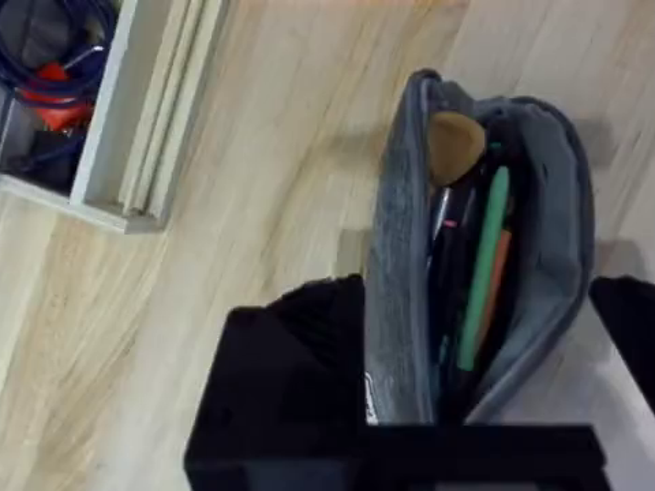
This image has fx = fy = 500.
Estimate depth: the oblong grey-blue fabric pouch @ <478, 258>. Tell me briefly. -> Somewhere near 266 millimetres.
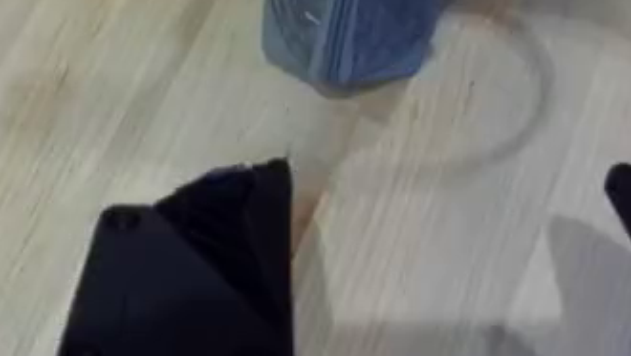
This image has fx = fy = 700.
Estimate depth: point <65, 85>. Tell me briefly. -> Somewhere near 343 millimetres.
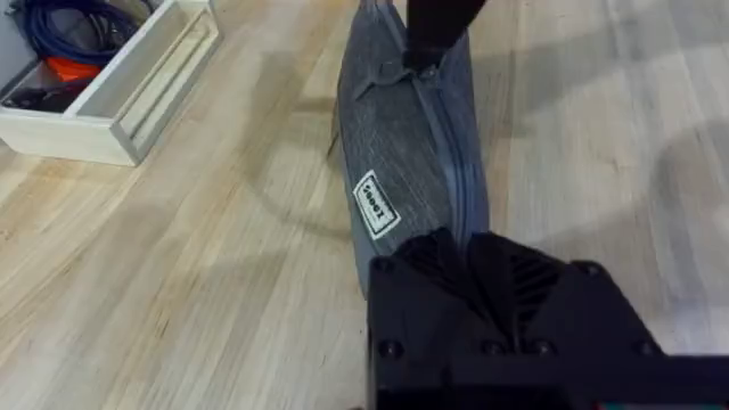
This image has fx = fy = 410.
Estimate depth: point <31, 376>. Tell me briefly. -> Somewhere near 233 millimetres.
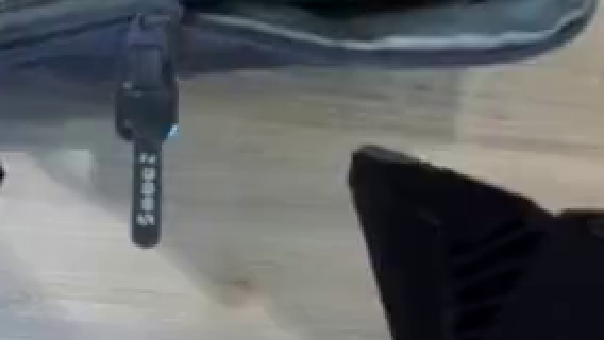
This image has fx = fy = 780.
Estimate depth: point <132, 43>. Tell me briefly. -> Somewhere near 201 millimetres.
